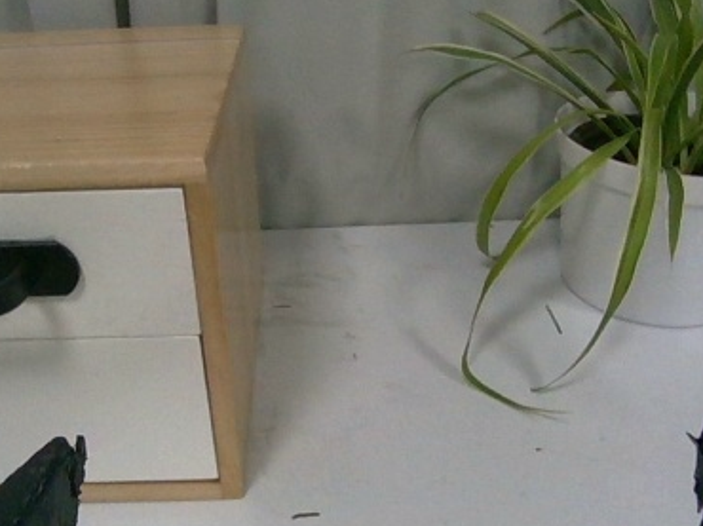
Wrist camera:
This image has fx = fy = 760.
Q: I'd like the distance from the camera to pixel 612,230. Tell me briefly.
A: Somewhere near 0.567 meters.
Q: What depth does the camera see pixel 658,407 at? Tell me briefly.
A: Estimated at 0.520 meters.
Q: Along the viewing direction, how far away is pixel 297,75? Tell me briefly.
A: Approximately 0.642 meters.
